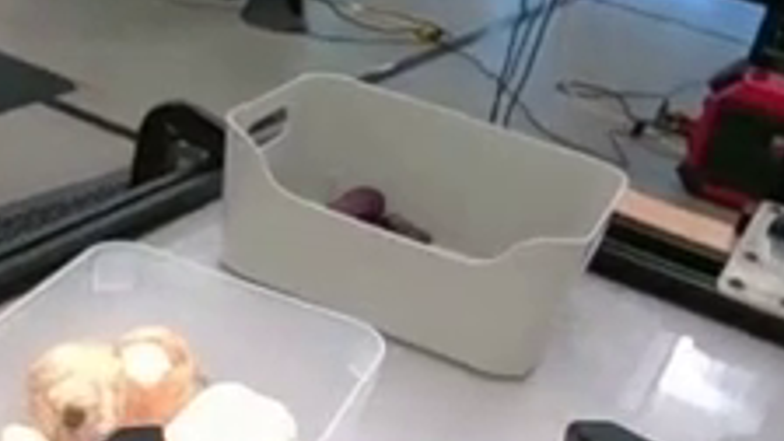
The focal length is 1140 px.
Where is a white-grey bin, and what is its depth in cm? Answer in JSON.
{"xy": [505, 194], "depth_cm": 65.0}
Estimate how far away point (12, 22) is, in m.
3.712
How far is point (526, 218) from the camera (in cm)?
64.8
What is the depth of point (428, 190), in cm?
67.1
